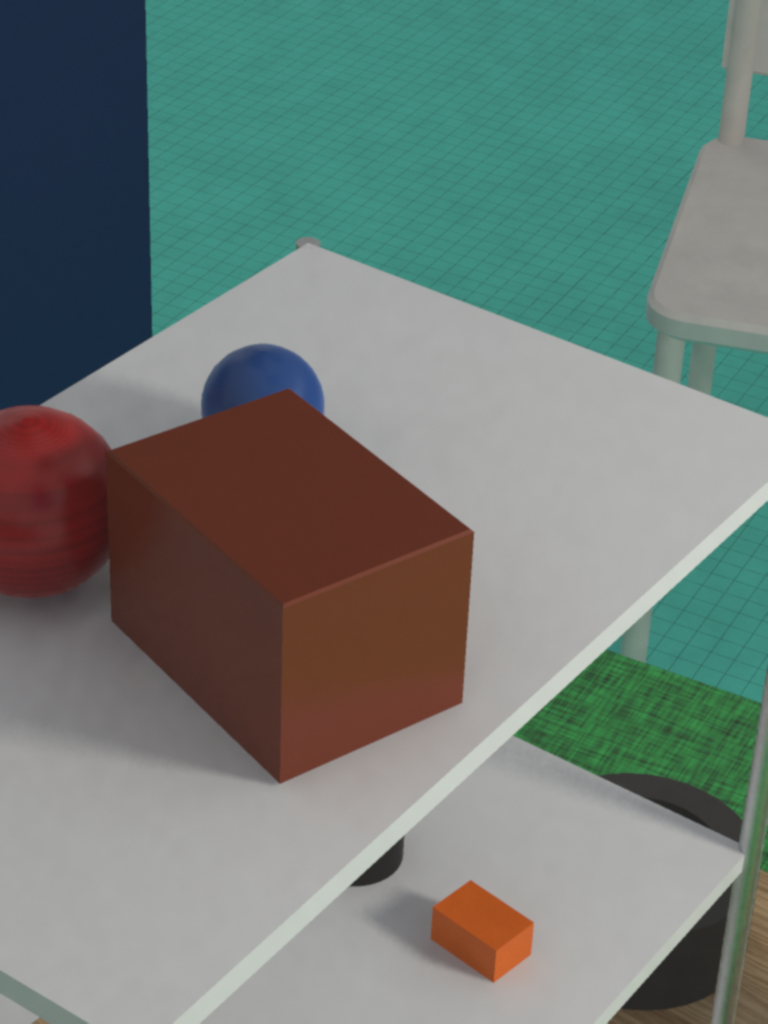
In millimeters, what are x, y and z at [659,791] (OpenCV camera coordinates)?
(132, 134, 1166)

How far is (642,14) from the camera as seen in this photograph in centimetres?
410.2

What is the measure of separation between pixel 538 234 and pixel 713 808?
2.34m

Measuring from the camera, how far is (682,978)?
43.49 inches

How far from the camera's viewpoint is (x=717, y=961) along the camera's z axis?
3.644 ft

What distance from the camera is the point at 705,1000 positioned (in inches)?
44.06

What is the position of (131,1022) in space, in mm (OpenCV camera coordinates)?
(-61, 123, 585)

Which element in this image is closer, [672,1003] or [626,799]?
[626,799]

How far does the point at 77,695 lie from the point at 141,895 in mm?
84

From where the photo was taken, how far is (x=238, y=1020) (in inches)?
32.94

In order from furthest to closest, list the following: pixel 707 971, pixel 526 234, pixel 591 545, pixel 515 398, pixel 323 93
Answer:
pixel 323 93
pixel 526 234
pixel 707 971
pixel 515 398
pixel 591 545

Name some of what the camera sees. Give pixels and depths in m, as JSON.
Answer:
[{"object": "box", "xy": [288, 580], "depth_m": 0.633}, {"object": "block", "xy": [482, 931], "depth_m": 0.854}]

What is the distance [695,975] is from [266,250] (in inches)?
92.56

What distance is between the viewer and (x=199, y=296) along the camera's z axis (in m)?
3.25

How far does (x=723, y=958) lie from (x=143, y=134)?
5.241 ft

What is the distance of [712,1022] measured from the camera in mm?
969

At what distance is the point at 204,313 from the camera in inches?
34.14
